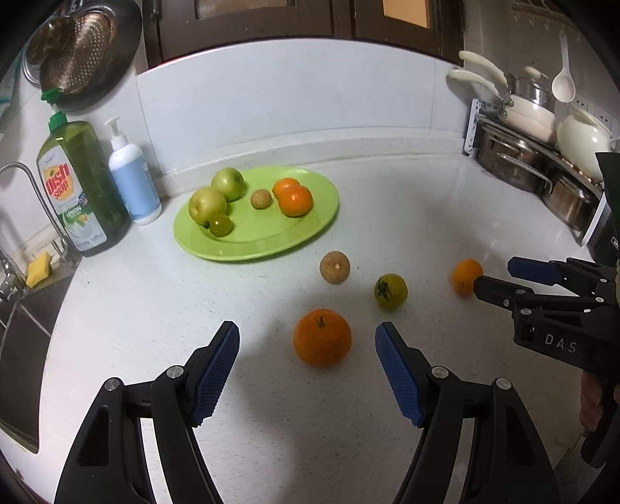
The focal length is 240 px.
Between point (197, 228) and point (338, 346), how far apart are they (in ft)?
0.749

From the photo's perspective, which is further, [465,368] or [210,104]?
[210,104]

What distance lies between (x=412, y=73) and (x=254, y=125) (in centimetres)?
34.9

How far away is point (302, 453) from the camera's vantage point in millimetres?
119

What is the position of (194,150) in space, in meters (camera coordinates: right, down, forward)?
(-0.202, -0.202, 0.357)

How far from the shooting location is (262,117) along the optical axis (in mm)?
357

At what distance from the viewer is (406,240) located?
258 millimetres

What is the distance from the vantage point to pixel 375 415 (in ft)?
0.442

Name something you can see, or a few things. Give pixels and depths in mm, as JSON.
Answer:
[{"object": "counter", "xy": [388, 217], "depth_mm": 291}, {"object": "plate", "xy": [321, 221], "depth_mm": 258}, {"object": "stemmed orange", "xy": [322, 337], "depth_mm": 147}, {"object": "green tomato", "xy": [390, 291], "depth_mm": 181}, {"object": "small brown fruit", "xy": [335, 267], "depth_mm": 205}]

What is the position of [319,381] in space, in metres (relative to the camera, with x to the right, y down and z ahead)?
(0.009, 0.085, 0.157)

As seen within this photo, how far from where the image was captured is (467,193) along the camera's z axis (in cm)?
34.1

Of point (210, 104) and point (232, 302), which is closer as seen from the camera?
point (232, 302)

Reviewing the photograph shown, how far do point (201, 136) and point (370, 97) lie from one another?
0.328m

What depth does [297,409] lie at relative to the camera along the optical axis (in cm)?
14.2

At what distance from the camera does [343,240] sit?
26.3cm

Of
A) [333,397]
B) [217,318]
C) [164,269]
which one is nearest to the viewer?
[333,397]

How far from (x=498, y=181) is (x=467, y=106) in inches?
8.88

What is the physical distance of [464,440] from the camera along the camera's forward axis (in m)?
0.107
